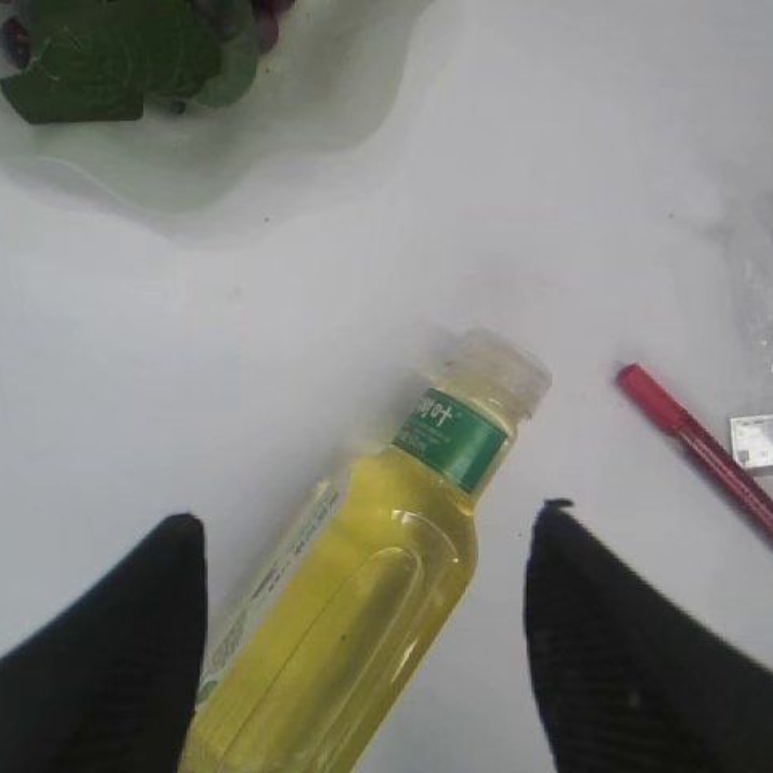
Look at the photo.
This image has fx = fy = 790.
The alignment correction needed for the bottle at (314,656) in the tool frame is 0.017 meters left and 0.128 meters down.
Seen from the wrist camera, the red pen at (636,382) is offset from the fingertips by 0.122 meters right.
